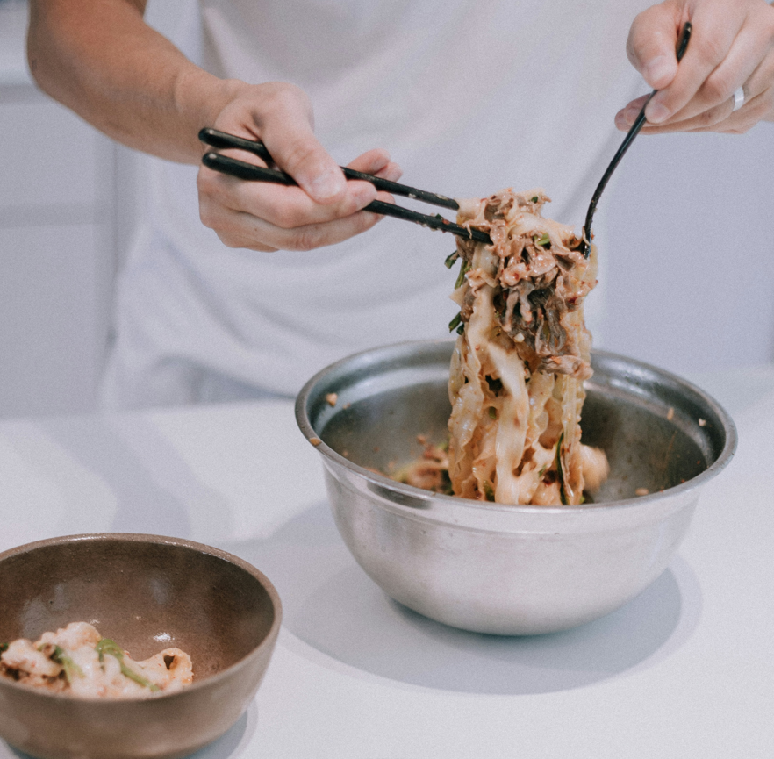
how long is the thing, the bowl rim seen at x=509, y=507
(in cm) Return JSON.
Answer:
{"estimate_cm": 23.6}
